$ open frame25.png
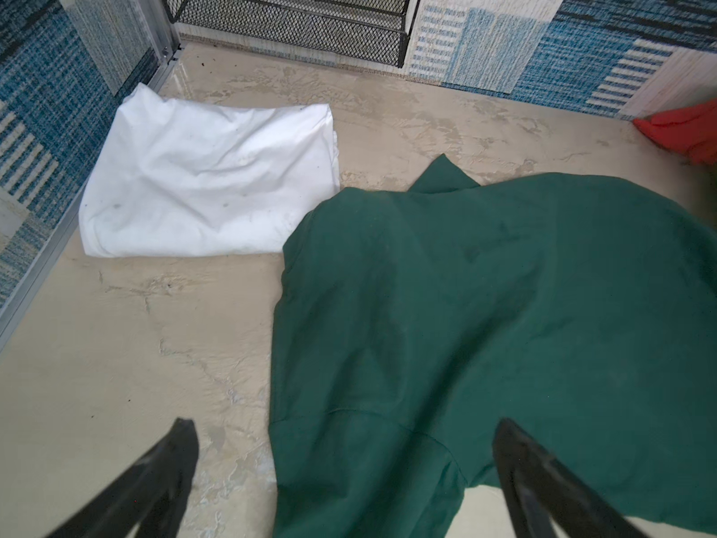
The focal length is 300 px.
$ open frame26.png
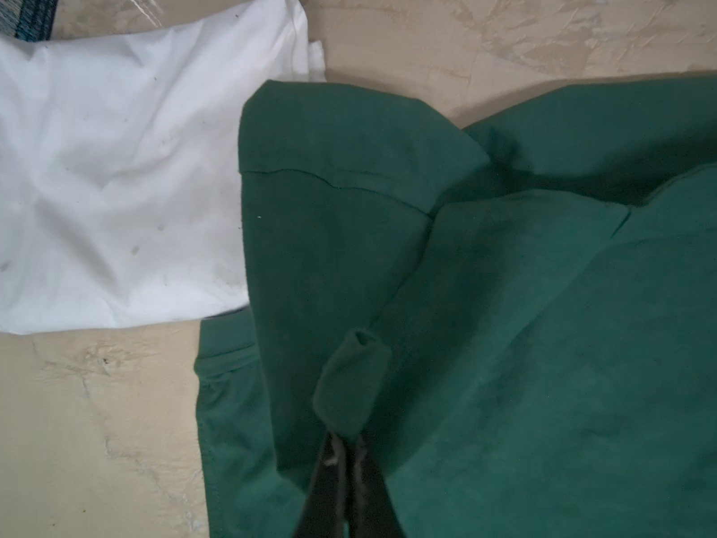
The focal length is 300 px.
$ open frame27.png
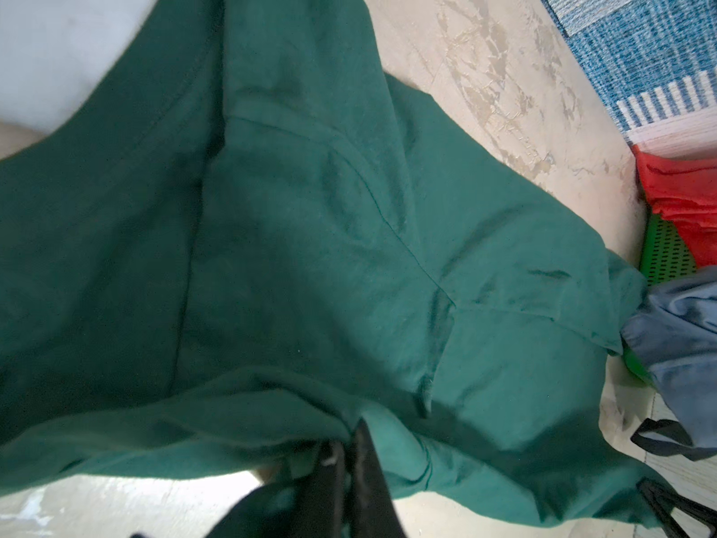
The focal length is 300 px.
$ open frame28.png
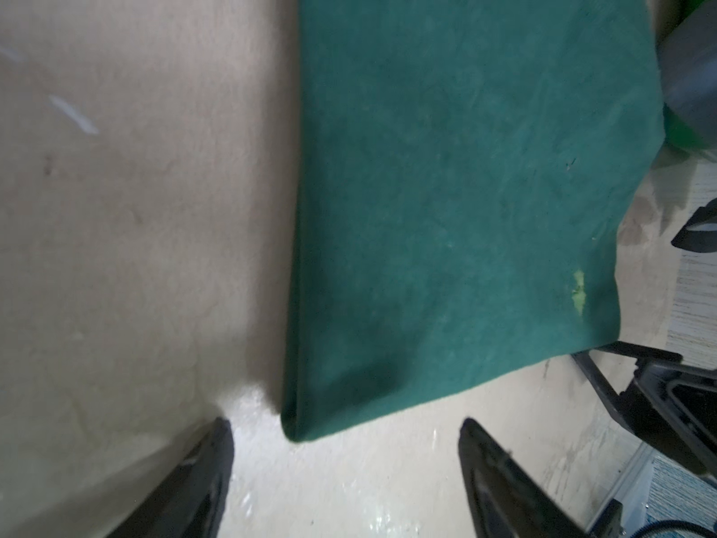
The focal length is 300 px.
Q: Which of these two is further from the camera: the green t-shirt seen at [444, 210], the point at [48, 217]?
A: Seen from the camera, of the green t-shirt seen at [444, 210] and the point at [48, 217] the further one is the green t-shirt seen at [444, 210].
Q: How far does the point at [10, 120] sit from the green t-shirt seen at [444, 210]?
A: Taking depth into account, the green t-shirt seen at [444, 210] and the point at [10, 120] are 11.6 centimeters apart.
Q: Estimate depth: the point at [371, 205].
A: The point at [371, 205] appears at a camera distance of 9.5 centimeters.
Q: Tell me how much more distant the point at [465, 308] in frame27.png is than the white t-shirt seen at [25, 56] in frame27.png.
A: Compared with the white t-shirt seen at [25, 56] in frame27.png, the point at [465, 308] in frame27.png is farther from the lens by 16.4 centimeters.
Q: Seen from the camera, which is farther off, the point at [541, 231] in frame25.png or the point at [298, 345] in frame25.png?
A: When the point at [541, 231] in frame25.png and the point at [298, 345] in frame25.png are compared by camera distance, the farther is the point at [541, 231] in frame25.png.
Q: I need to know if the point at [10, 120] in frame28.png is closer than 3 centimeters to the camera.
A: No
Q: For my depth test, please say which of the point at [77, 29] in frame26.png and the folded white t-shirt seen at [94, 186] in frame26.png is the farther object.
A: For the point at [77, 29] in frame26.png versus the folded white t-shirt seen at [94, 186] in frame26.png, the deeper object is the point at [77, 29] in frame26.png.
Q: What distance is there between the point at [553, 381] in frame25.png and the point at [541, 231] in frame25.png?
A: The distance of the point at [553, 381] in frame25.png from the point at [541, 231] in frame25.png is about 18.0 centimeters.
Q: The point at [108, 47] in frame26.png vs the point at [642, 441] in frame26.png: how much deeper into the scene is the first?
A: Relative to the camera, the point at [108, 47] in frame26.png is deeper than the point at [642, 441] in frame26.png by 4.3 centimeters.
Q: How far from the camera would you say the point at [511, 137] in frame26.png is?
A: From the lens, the point at [511, 137] in frame26.png is about 19.2 centimeters away.
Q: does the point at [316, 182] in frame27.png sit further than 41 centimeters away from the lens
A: No
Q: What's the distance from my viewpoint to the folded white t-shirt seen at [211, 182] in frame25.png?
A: The folded white t-shirt seen at [211, 182] in frame25.png has a depth from the camera of 36.1 centimeters.
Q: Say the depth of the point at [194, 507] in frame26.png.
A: The z-distance from the camera to the point at [194, 507] in frame26.png is 22.4 centimeters.
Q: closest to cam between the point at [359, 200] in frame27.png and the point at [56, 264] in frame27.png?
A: Comparing the point at [359, 200] in frame27.png with the point at [56, 264] in frame27.png, the nearer to the camera is the point at [56, 264] in frame27.png.
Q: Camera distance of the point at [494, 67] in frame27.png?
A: The picture puts the point at [494, 67] in frame27.png at a depth of 30.1 centimeters.
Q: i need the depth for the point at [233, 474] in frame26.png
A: The depth of the point at [233, 474] in frame26.png is 21.7 centimeters.
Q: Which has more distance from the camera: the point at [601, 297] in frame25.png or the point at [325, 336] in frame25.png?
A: When the point at [325, 336] in frame25.png and the point at [601, 297] in frame25.png are compared by camera distance, the farther is the point at [601, 297] in frame25.png.
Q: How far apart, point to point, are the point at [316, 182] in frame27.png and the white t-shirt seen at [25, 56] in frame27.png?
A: The vector from the point at [316, 182] in frame27.png to the white t-shirt seen at [25, 56] in frame27.png has a length of 12.8 centimeters.
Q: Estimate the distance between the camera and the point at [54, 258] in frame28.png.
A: Seen from the camera, the point at [54, 258] in frame28.png lies at a depth of 6.7 centimeters.
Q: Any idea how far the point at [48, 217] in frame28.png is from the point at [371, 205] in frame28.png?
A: The distance from the point at [48, 217] in frame28.png to the point at [371, 205] in frame28.png is 8.1 centimeters.
